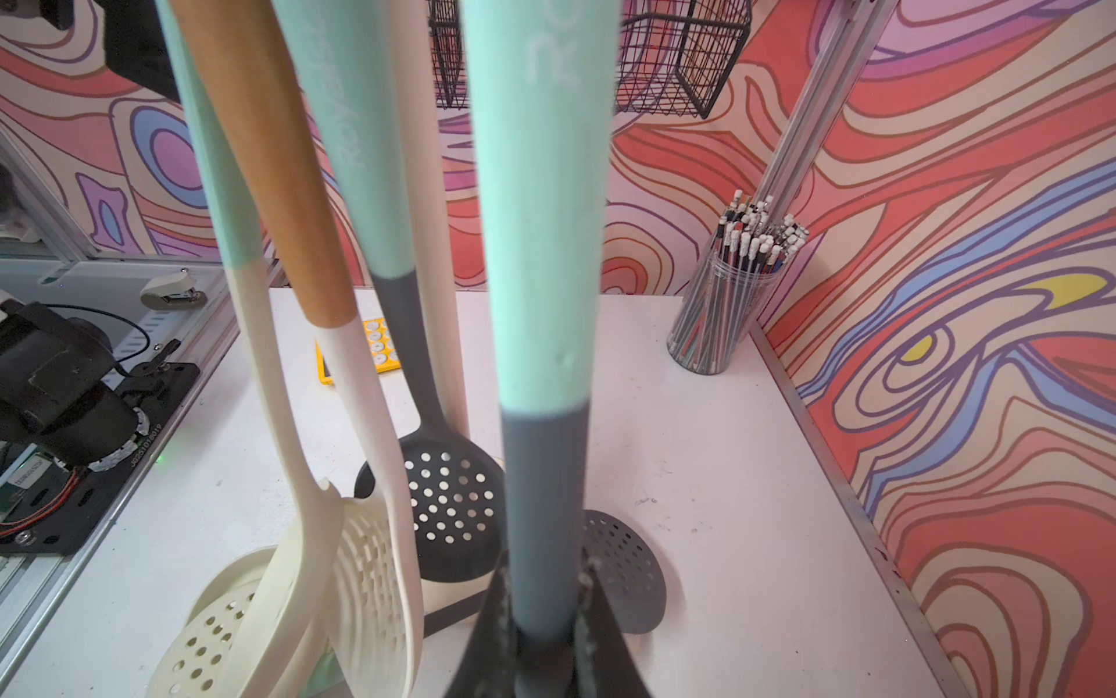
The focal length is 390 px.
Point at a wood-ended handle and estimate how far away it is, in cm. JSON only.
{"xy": [230, 30], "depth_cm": 7.8}
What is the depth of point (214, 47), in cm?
7.9
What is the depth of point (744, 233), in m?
0.394
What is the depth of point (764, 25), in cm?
43.3
